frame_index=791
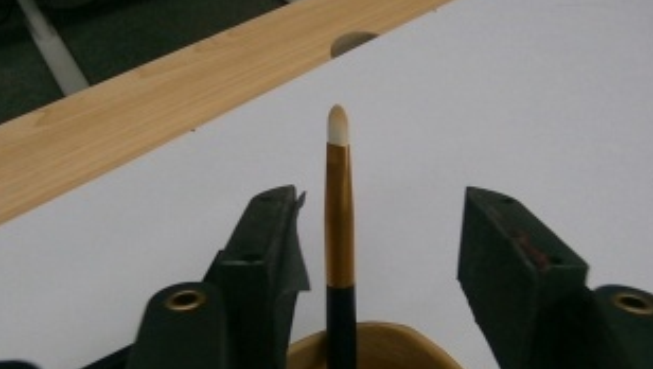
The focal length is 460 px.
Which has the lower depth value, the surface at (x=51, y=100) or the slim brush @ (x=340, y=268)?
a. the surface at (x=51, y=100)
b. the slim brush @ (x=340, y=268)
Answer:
b
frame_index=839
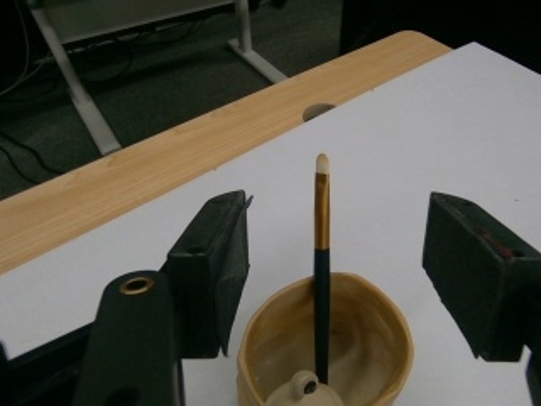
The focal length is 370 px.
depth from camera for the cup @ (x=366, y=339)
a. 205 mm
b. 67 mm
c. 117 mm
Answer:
a
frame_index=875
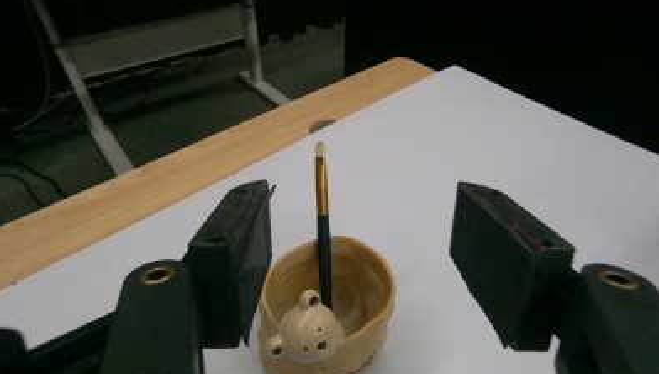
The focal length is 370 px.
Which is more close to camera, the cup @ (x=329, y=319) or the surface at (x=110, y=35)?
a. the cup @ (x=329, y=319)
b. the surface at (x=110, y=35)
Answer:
a
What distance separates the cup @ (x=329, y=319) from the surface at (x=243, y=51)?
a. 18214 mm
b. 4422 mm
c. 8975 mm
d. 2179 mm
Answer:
d
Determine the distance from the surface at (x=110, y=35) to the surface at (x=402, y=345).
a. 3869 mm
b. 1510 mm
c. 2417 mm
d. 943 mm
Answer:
b
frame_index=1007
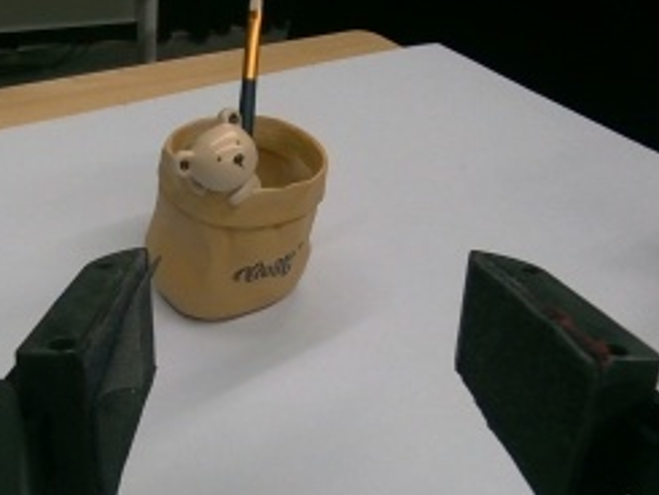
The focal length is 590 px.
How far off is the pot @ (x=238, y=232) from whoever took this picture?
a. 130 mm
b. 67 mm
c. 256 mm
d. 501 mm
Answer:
c
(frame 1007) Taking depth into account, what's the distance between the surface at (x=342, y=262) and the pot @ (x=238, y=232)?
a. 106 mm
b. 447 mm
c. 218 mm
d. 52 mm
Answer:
a
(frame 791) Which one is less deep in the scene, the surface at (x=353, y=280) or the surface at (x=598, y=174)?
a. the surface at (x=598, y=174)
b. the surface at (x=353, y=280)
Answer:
b
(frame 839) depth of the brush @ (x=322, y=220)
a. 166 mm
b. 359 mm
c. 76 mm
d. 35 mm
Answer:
a
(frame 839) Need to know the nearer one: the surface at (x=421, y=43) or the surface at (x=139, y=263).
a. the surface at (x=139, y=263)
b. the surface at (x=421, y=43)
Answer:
a
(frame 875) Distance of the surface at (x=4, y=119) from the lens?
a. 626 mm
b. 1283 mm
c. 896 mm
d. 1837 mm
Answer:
b
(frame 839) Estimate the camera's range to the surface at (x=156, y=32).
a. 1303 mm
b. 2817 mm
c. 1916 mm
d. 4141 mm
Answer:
c
